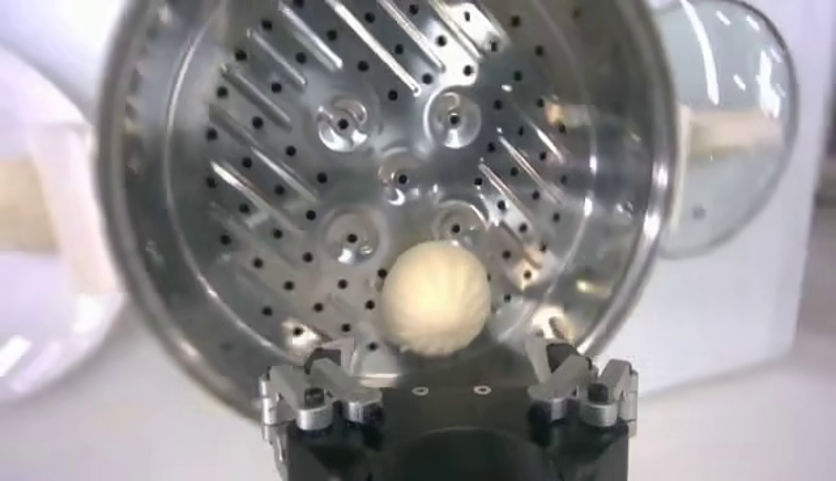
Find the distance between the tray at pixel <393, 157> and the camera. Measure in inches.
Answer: ~11.0 inches
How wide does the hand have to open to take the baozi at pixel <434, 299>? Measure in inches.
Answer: ~2.8 inches
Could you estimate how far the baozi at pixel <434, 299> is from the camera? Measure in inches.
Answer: ~9.7 inches
